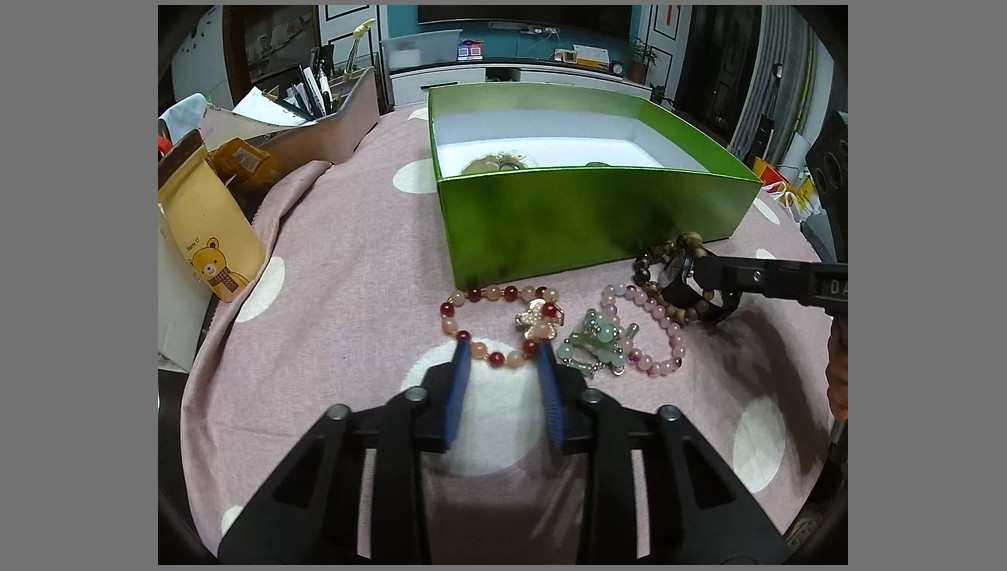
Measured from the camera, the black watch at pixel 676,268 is 13.9 centimetres away.
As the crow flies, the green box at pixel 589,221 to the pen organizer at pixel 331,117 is 29.6 centimetres.
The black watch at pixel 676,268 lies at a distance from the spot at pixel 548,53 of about 222.9 centimetres.
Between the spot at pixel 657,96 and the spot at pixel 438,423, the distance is 294.0 centimetres.
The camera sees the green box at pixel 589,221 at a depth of 13.1 centimetres.
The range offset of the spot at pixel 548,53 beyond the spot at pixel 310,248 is 132.1 centimetres.
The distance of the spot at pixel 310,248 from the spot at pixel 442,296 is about 12.6 centimetres.
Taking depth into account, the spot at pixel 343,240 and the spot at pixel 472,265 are 11.6 centimetres apart.
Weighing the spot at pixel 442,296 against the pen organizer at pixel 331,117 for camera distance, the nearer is the spot at pixel 442,296.
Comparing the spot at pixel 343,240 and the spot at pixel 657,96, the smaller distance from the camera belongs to the spot at pixel 343,240.
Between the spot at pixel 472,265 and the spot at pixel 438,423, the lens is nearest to the spot at pixel 438,423.
